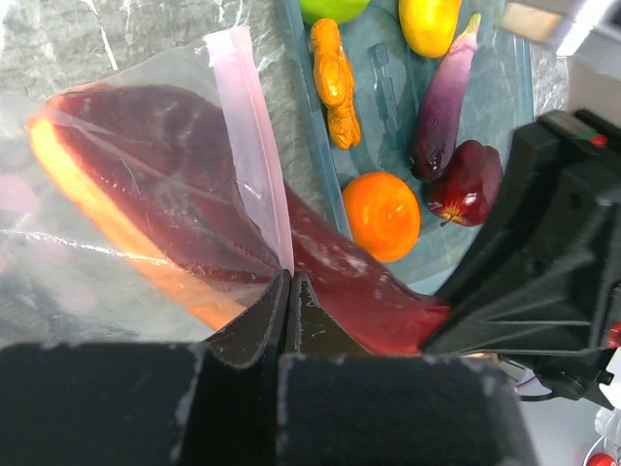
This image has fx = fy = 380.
The actual length of the purple eggplant is close to 5.8 inches.
A grasp on the purple eggplant requires a jaw opening of about 1.4 inches.
The estimated distance from the orange @ column 382, row 211 to the purple eggplant @ column 434, row 141 is 3.8 inches.
